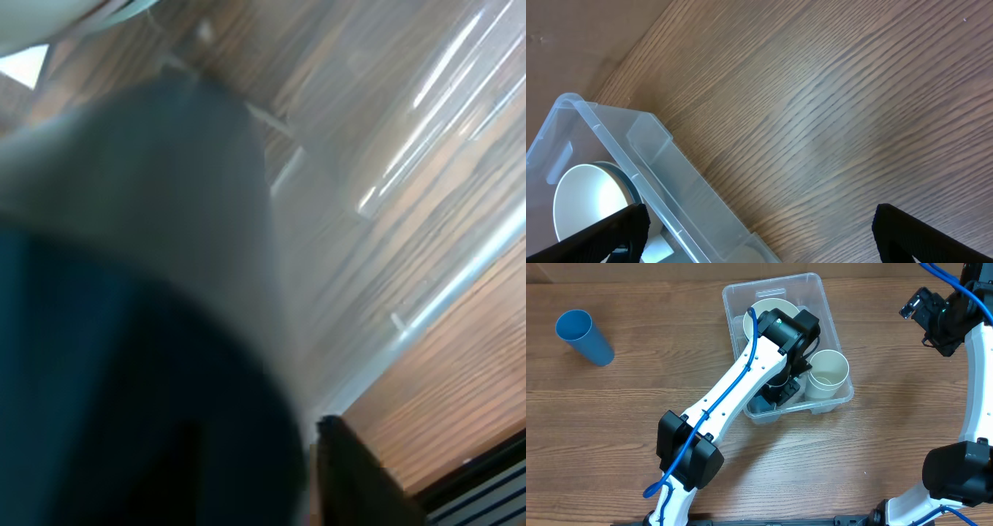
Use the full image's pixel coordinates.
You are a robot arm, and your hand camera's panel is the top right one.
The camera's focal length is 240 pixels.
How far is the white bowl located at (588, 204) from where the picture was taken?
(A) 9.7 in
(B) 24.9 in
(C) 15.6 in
(C) 15.6 in
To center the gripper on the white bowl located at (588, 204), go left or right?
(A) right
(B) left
(B) left
